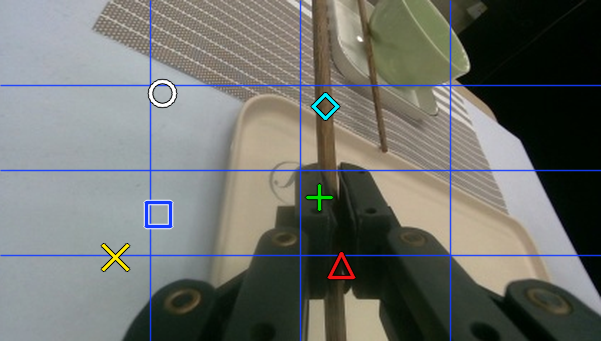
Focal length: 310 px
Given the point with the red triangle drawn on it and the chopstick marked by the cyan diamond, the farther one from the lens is the chopstick marked by the cyan diamond.
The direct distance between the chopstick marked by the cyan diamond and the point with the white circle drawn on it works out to 10 cm.
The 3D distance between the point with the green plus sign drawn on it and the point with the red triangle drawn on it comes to 2 cm.
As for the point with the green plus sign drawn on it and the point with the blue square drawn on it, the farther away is the point with the blue square drawn on it.
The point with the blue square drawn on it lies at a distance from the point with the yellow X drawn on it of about 2 cm.
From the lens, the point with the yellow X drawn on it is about 12 cm away.
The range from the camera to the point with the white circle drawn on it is 17 cm.
